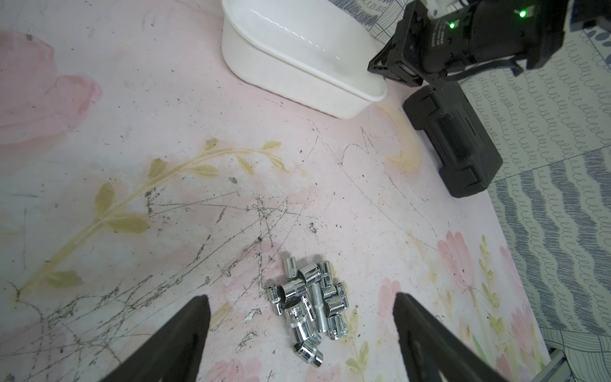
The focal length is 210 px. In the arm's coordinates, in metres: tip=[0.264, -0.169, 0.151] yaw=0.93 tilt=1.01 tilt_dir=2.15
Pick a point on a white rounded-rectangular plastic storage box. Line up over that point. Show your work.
White rounded-rectangular plastic storage box: pixel (296, 46)
Where the gripper would land: (235, 302)
Gap right in the picture ≈ 0.050 m
Gap up in the picture ≈ 0.358 m
Picture right, in the arm's axes = (cos(yaw), sin(yaw)) = (cos(0.93), sin(0.93)) = (0.598, 0.802)
Picture up, in the arm's axes = (-sin(yaw), cos(yaw)) = (-0.802, 0.598)
Move = gap right × picture right + gap up × picture up = 0.050 × (0.598, 0.802) + 0.358 × (-0.802, 0.598) = (-0.257, 0.254) m
New position = tip + move = (0.264, -0.169) + (-0.257, 0.254) = (0.007, 0.085) m
Distance to move = √((-0.257)² + 0.254²) = 0.361 m
Lined up to begin with (within 0.02 m)? 0.361 ≥ 0.02, so no
